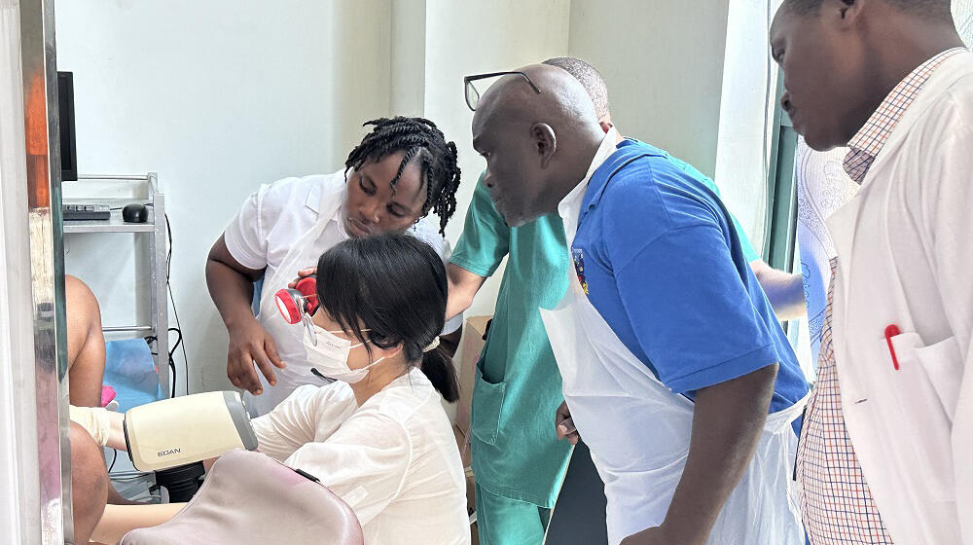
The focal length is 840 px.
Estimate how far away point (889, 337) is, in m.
0.729
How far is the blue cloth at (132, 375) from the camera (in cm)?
248.0
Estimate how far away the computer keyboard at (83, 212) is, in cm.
253.9
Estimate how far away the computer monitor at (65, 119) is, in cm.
236.7
